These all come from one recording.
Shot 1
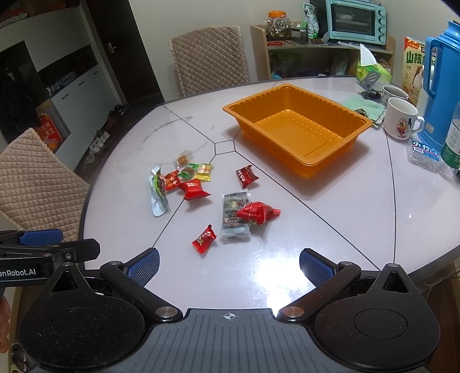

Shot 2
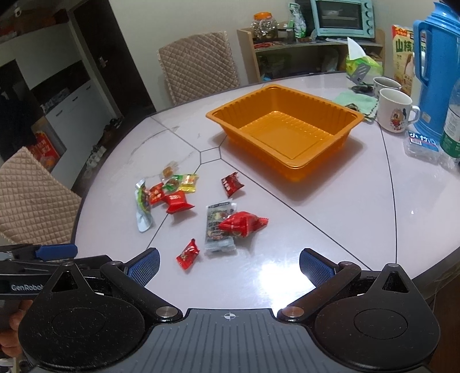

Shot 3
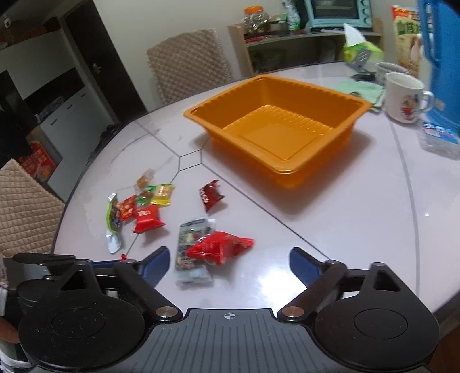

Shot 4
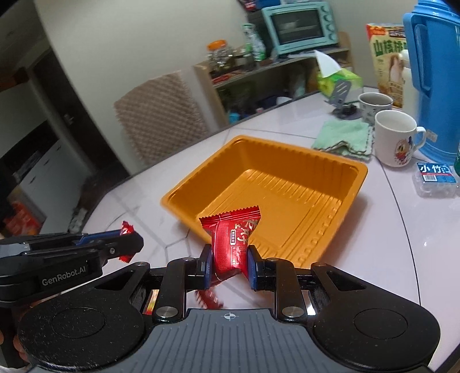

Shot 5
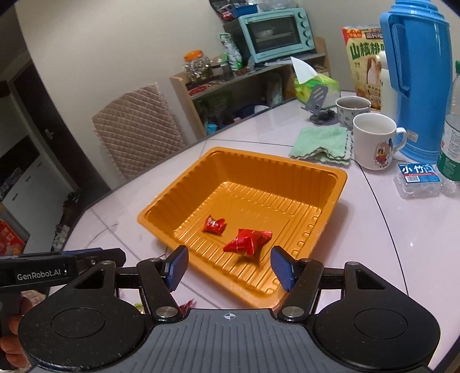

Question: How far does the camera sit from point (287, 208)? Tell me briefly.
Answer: 34.2 cm from the camera.

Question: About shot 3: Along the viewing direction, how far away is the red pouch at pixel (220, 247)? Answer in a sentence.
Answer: That's 20.7 cm.

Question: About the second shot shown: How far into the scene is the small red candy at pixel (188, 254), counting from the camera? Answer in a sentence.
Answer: The small red candy at pixel (188, 254) sits about 29.8 cm away.

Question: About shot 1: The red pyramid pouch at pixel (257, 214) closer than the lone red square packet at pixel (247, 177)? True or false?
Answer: True

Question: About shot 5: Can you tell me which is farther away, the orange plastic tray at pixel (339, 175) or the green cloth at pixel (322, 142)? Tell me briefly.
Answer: Farther: the green cloth

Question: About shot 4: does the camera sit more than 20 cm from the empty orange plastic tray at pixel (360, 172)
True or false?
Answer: True

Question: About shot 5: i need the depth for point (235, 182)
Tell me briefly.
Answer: Maybe 42.9 cm.

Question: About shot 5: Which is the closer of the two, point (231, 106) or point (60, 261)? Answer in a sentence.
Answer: It's point (60, 261).

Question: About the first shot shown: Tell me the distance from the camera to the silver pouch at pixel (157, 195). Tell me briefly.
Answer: Around 39.8 cm.

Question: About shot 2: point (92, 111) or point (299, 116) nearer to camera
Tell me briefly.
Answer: point (299, 116)

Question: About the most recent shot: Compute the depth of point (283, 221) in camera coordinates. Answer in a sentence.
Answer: Its depth is about 32.7 cm.

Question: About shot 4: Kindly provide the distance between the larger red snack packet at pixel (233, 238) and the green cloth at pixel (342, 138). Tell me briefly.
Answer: ~36.2 cm

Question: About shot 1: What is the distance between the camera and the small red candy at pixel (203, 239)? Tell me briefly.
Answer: Looks like 32.1 cm.

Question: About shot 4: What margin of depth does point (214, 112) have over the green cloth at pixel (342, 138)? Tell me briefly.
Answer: Estimated 88.7 cm.

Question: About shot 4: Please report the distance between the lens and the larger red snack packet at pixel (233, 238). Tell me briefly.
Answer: Approximately 13.8 cm.

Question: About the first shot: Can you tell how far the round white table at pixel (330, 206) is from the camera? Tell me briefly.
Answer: Depth: 33.2 cm.

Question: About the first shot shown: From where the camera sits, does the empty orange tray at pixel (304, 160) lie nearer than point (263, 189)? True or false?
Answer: True

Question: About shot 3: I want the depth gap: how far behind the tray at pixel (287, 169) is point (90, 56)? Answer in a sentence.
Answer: The gap is 185.0 cm.

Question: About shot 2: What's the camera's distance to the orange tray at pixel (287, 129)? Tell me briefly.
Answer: Somewhere near 46.1 cm.

